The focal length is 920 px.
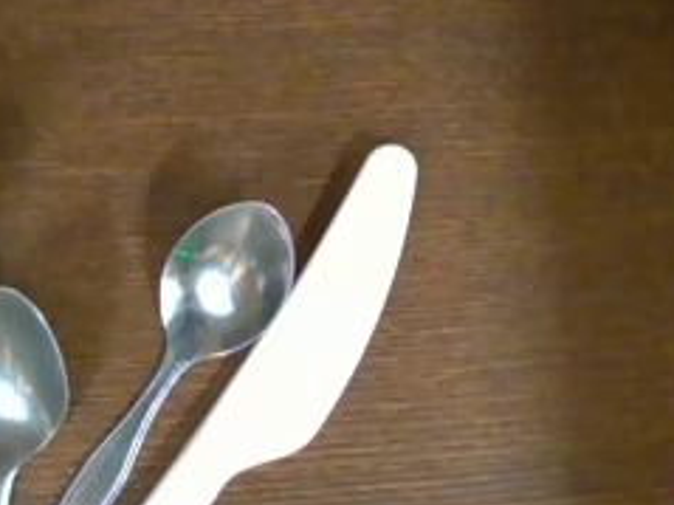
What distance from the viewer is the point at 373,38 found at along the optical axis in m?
0.22

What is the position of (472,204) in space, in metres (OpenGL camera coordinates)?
(0.031, 0.011, -0.216)

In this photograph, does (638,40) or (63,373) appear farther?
(638,40)

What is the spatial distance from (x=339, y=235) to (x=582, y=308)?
5.8 centimetres

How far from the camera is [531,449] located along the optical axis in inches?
8.39

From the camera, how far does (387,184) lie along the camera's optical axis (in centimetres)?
21.3

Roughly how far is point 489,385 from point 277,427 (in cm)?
4.9

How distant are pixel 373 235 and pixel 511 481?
64 millimetres

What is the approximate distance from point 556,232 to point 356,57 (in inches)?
2.43

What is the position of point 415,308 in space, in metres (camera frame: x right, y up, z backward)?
(0.018, -0.013, -0.214)

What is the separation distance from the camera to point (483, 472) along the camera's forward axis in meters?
0.21

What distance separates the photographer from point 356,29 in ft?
0.71

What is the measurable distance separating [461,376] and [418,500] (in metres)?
0.03

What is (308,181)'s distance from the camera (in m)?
0.21

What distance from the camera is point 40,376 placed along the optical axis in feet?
0.64

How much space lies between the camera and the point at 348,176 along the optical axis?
0.704ft

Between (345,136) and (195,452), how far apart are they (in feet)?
0.26

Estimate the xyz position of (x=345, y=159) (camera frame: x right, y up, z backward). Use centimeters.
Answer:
(0.2, 2.2, -21.5)

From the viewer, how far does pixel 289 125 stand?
214 millimetres
